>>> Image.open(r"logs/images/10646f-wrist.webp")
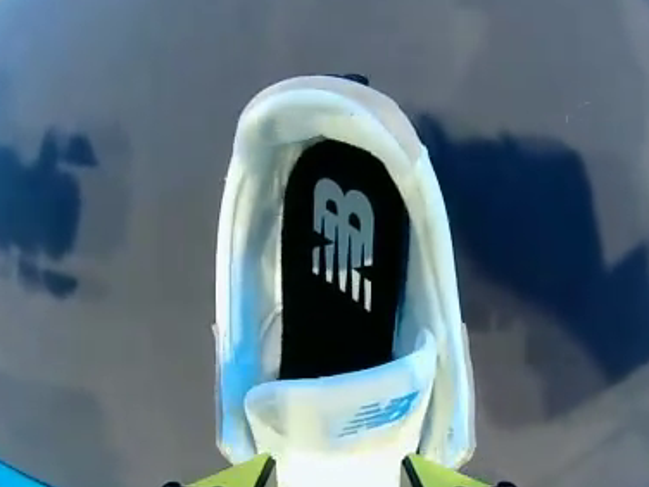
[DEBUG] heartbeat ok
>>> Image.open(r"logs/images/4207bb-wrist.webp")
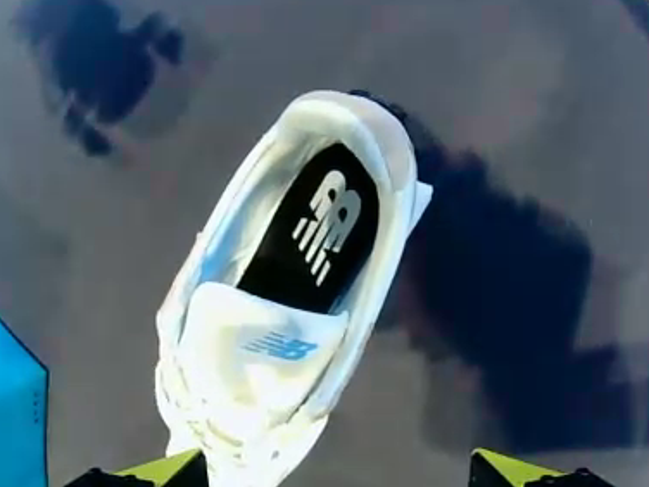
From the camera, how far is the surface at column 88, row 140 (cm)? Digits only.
27.6
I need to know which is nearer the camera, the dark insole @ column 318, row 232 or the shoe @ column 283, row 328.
shoe
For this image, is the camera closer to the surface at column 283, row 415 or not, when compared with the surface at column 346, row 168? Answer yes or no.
Yes.
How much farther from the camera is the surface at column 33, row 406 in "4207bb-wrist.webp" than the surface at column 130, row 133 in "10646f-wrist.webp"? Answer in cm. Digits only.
4.9
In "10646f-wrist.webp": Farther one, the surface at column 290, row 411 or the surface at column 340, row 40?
surface at column 340, row 40
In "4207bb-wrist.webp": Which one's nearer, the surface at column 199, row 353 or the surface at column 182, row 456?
surface at column 182, row 456
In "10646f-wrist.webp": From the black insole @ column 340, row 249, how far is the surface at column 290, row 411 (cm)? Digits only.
8.4
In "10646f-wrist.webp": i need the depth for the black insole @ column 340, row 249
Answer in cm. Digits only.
16.8
